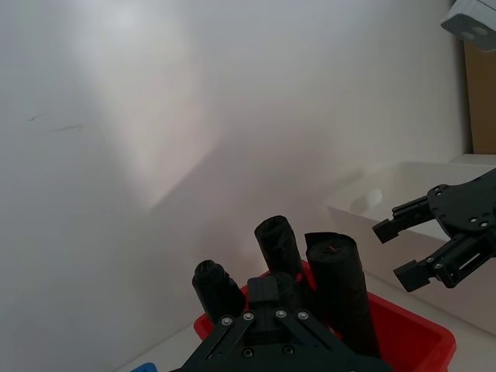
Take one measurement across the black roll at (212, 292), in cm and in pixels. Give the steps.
True size: about 4.2 cm
Edge pixels: (199, 299), (234, 281)
Size in pixels = sqrt((234 - 199)^2 + (299 - 281)^2) = 39 px
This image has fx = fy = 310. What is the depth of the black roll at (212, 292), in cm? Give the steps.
Depth = focal length * true size / size in pixels = 310 * 4.2 / 39 = 33.4 cm
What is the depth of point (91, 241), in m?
0.422
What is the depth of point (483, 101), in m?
0.736
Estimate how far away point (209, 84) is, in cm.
48.0
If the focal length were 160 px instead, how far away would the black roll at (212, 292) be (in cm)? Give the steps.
Depth = focal length * true size / size in pixels = 160 * 4.2 / 39 = 17.2 cm
